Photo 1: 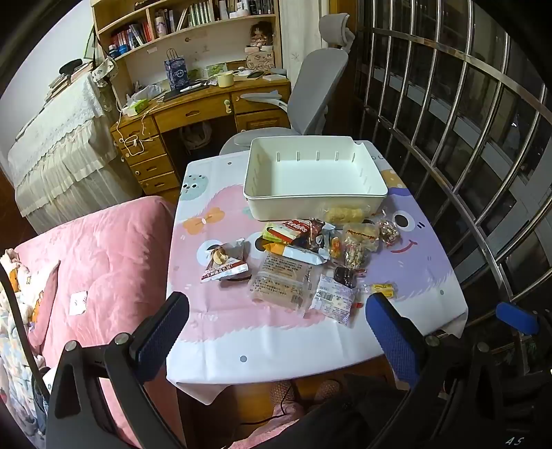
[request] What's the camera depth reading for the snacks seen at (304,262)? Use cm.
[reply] The camera is 40.0 cm from the snacks seen at (304,262).
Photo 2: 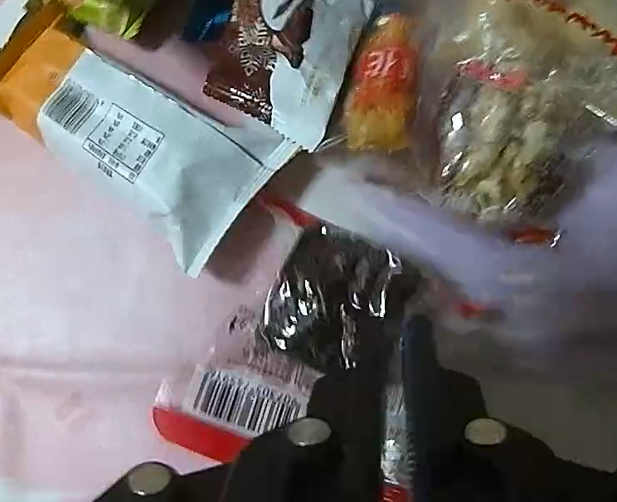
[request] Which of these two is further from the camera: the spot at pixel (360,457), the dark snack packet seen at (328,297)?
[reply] I'd go with the dark snack packet seen at (328,297).
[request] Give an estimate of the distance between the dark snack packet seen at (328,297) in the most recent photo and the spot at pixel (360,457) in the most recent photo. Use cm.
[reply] Close to 6.5 cm.
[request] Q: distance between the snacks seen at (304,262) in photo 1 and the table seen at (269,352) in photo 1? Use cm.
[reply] Around 18.0 cm.
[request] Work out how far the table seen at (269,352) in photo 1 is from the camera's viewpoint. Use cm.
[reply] Approximately 33.6 cm.
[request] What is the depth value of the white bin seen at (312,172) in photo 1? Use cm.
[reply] Around 59.1 cm.
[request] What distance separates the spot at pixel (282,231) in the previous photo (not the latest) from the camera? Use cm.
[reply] 42.7 cm from the camera.
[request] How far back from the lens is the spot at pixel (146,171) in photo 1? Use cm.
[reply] Approximately 130.0 cm.
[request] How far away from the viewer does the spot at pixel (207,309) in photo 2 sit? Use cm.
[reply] I'd estimate 15.4 cm.
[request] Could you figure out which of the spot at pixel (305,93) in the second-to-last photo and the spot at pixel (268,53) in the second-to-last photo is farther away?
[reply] The spot at pixel (268,53) in the second-to-last photo lies farther out.
